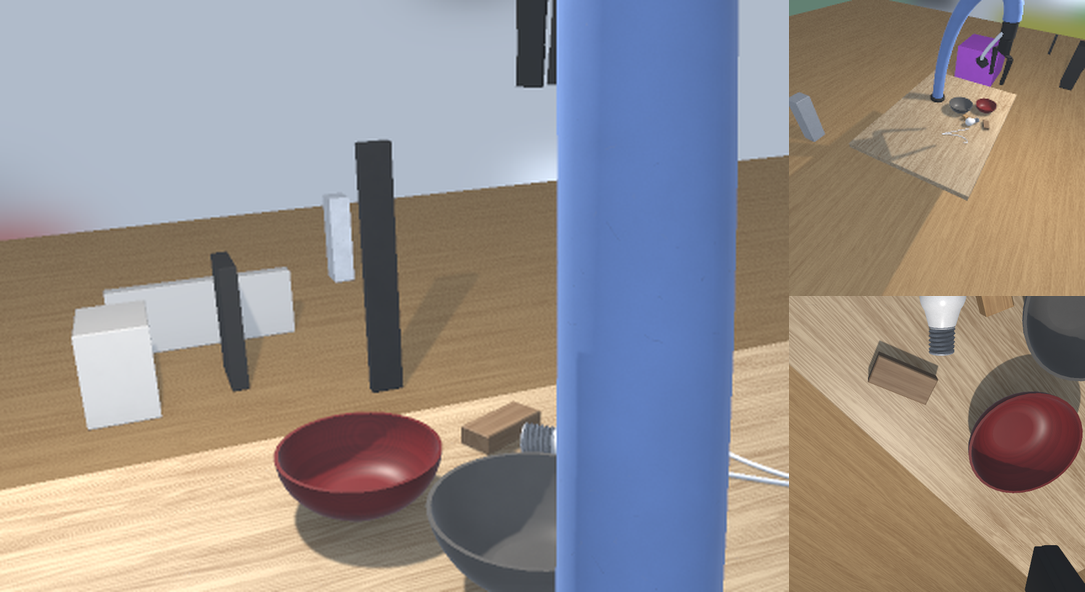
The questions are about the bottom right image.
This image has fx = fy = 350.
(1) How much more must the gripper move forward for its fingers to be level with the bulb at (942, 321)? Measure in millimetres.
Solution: 253 millimetres
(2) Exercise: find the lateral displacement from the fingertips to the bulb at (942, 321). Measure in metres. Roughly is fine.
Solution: right: 0.04 metres
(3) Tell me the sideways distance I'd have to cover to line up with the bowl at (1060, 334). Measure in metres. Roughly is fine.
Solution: right: 0.17 metres
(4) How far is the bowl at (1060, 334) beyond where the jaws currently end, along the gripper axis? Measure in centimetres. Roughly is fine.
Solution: 29 centimetres
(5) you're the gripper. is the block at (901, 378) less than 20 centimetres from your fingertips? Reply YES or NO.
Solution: NO
